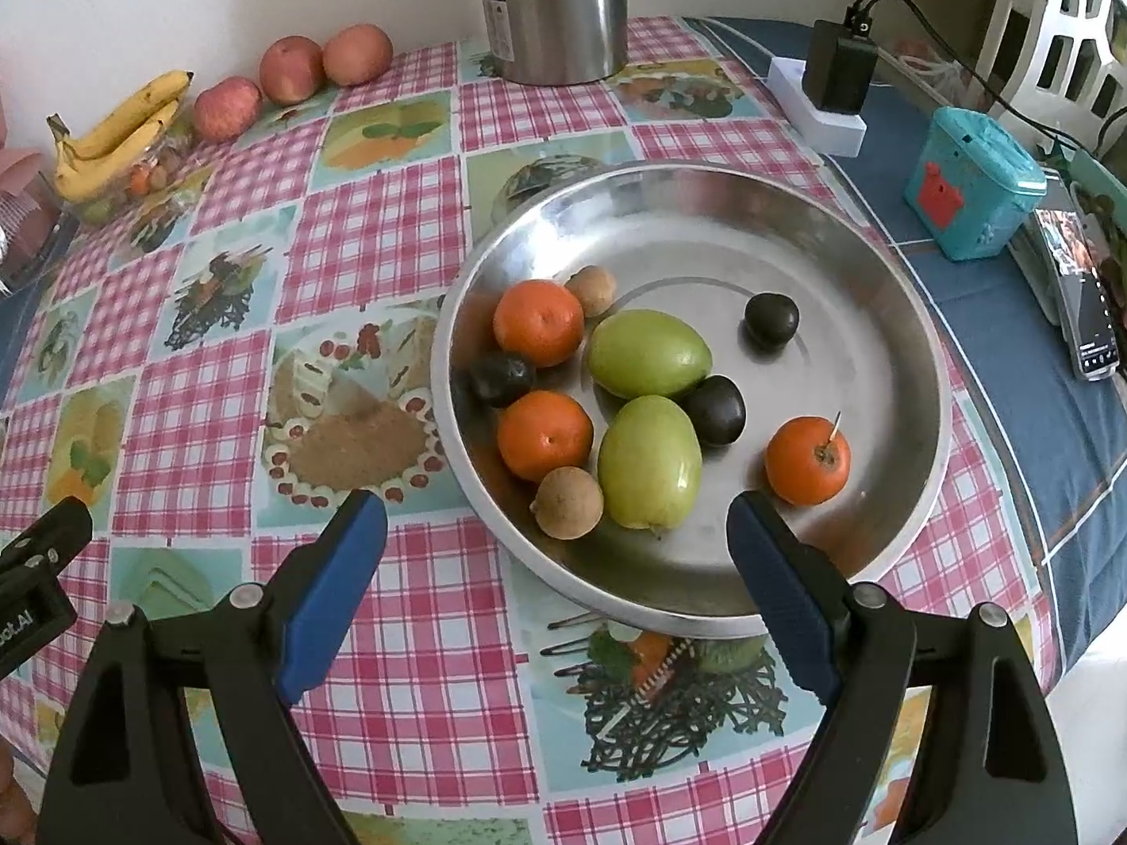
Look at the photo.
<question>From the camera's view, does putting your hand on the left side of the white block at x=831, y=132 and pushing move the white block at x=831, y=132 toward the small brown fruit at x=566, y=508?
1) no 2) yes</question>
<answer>1</answer>
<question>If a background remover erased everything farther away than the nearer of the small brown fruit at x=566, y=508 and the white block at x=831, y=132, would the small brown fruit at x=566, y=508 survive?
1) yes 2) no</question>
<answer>1</answer>
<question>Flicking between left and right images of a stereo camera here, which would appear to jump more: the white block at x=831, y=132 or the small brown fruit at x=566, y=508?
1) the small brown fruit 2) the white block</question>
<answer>1</answer>
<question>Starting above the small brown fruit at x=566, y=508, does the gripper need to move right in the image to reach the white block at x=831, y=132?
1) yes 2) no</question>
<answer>1</answer>
